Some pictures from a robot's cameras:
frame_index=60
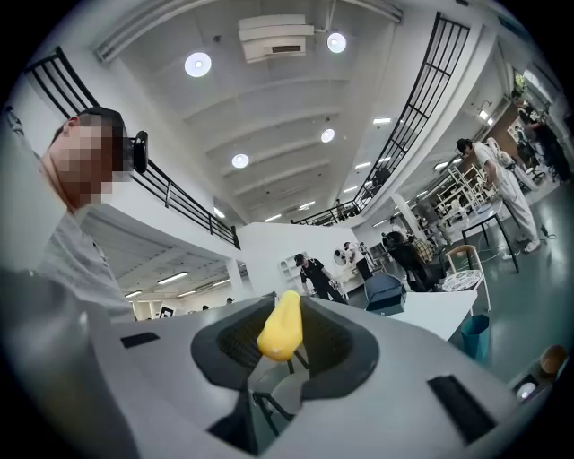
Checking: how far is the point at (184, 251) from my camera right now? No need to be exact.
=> 2.3m
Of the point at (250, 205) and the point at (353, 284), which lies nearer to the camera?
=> the point at (353, 284)
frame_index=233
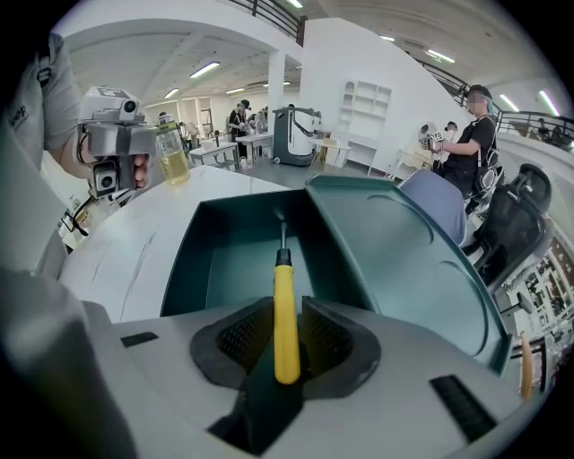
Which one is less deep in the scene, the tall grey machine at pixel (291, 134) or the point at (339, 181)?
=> the point at (339, 181)
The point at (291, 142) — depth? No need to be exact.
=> 2.1m
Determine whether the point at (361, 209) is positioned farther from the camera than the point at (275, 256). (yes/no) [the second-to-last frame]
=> yes
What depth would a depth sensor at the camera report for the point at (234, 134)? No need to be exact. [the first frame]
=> 3.9m
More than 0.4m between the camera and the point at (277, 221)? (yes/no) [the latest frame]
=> no
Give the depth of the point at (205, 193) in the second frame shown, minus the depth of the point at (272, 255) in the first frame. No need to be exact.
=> -4.1m
